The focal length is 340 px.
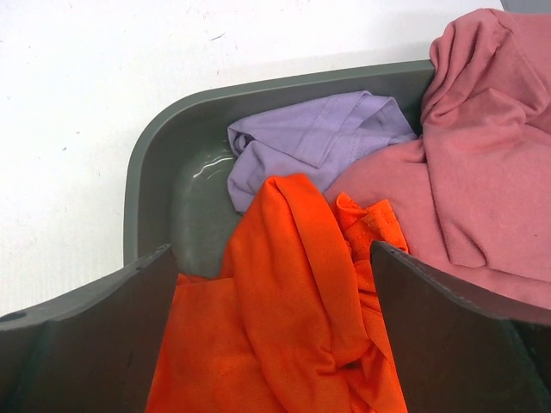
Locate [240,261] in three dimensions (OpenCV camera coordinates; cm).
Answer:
(-2.2, 3.1, 20.7)

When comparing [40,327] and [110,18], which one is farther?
[110,18]

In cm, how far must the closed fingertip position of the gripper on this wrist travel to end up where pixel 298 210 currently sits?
5.0

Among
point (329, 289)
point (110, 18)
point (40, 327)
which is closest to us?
point (40, 327)

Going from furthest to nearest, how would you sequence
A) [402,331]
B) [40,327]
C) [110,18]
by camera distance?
[110,18]
[402,331]
[40,327]

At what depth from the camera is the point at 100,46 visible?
0.287 m

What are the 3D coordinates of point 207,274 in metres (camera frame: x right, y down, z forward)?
(-0.050, 0.046, 0.243)

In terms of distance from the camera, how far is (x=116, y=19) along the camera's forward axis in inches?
11.64

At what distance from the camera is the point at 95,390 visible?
0.082 m

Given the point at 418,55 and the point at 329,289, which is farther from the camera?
the point at 418,55

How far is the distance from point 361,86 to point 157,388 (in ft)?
0.740

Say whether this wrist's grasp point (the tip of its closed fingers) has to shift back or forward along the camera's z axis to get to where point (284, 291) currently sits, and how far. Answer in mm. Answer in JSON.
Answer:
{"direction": "forward", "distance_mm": 36}

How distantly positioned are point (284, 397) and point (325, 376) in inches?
0.95

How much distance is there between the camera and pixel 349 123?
0.244m

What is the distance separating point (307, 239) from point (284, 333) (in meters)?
0.052

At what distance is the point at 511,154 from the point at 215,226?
20.1 cm

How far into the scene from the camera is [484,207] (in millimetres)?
191

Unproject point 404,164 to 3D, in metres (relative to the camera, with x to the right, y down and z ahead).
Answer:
(0.080, -0.029, 0.211)

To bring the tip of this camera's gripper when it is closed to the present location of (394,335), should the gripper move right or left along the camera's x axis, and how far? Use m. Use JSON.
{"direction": "right", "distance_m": 0.044}

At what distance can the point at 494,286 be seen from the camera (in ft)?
0.634

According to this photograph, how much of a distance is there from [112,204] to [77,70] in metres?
0.124

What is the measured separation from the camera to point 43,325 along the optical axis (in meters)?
0.066

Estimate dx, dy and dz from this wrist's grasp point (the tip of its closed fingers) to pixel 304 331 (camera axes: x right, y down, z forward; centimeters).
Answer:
(1.6, 4.7, 2.9)

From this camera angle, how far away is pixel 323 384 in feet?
0.560

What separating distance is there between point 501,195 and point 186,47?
0.269 m

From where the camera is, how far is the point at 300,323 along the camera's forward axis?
18.0 centimetres
